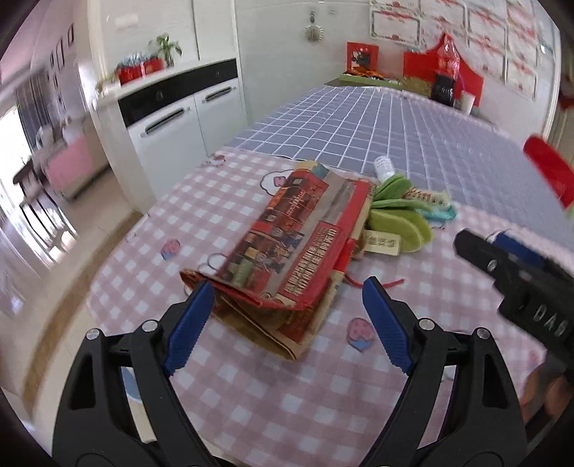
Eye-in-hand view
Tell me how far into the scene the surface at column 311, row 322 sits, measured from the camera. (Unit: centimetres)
approximately 14.5 centimetres
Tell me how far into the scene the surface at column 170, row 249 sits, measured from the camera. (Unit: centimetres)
approximately 20.0 centimetres
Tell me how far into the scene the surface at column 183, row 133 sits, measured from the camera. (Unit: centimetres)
approximately 99.7 centimetres
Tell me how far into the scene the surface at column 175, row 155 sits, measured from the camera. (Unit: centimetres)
approximately 99.6 centimetres
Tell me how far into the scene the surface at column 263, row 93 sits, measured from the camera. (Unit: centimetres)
approximately 129.5 centimetres
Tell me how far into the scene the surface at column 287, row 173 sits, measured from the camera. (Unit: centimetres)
approximately 28.6 centimetres
